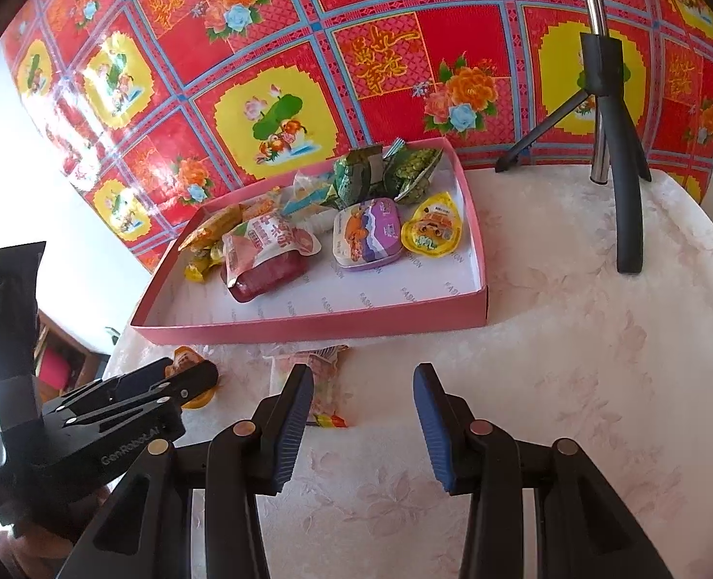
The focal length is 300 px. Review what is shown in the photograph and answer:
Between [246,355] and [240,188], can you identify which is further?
[240,188]

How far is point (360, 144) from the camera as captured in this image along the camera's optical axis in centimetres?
24.5

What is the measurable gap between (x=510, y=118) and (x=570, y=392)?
215 millimetres

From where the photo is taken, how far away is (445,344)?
0.487 feet

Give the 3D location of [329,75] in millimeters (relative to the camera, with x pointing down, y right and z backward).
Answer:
(-173, -24, -195)

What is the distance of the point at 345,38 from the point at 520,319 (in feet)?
0.758

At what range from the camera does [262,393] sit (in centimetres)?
16.5

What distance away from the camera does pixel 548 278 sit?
5.90 inches

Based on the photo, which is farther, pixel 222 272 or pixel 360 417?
pixel 222 272

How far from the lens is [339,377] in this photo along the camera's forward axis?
15.7 centimetres

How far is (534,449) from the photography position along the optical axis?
65 mm

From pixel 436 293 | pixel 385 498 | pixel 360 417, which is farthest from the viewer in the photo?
pixel 436 293

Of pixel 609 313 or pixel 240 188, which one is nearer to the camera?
pixel 609 313

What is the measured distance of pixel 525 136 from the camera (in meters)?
0.187

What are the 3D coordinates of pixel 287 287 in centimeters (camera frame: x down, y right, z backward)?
(-0.2, -5.0, -21.3)

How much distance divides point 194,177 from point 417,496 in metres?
0.354

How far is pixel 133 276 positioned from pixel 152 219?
0.701 feet

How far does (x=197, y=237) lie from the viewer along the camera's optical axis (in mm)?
228

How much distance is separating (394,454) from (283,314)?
11.7 centimetres

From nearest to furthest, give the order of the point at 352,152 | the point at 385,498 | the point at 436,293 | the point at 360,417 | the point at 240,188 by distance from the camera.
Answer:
the point at 385,498
the point at 360,417
the point at 436,293
the point at 352,152
the point at 240,188

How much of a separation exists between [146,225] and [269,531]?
1.374ft

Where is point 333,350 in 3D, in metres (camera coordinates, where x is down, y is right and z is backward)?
(0.033, -0.013, -0.161)

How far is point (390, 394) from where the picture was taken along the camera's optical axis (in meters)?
0.141
